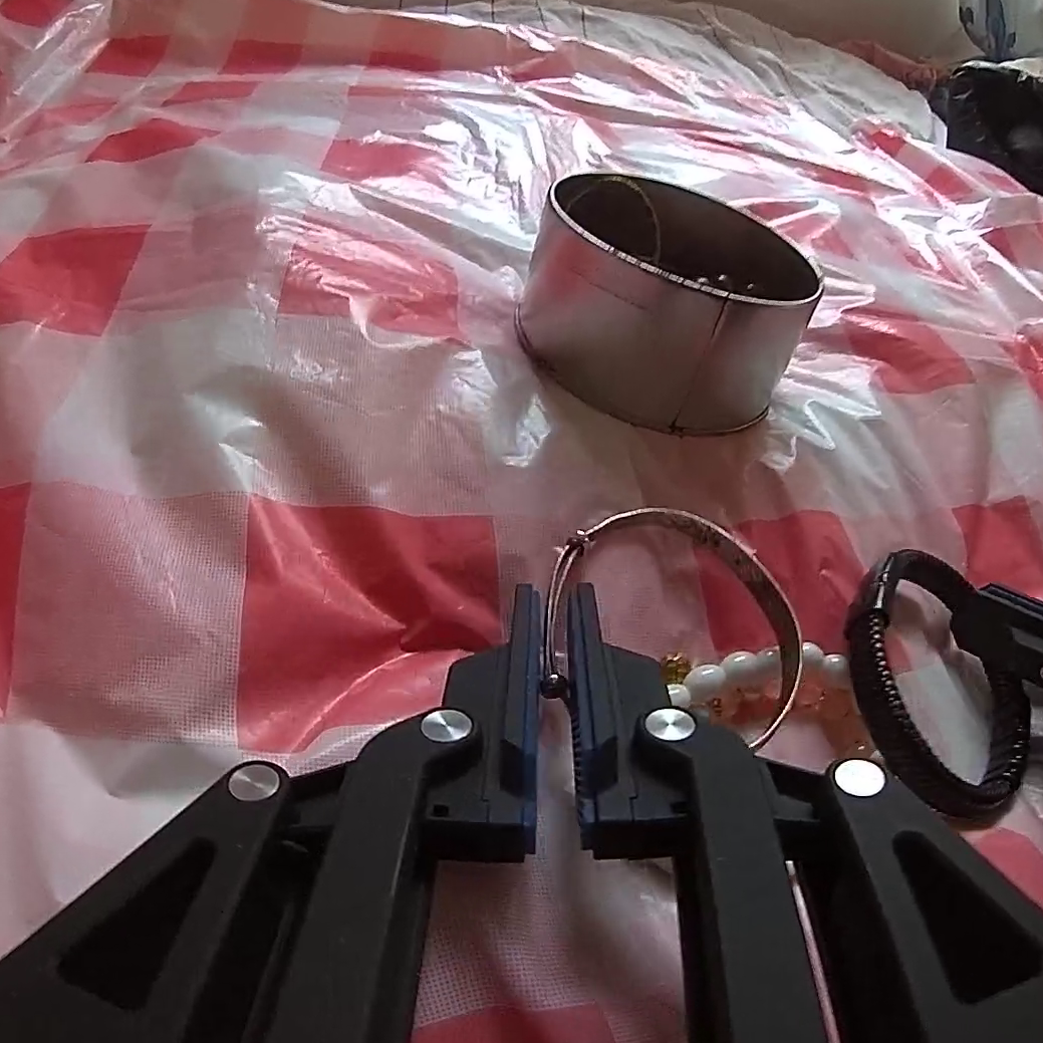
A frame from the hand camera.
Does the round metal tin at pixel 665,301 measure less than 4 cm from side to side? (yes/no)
No

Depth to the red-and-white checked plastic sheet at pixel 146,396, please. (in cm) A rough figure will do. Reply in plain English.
Around 13 cm.

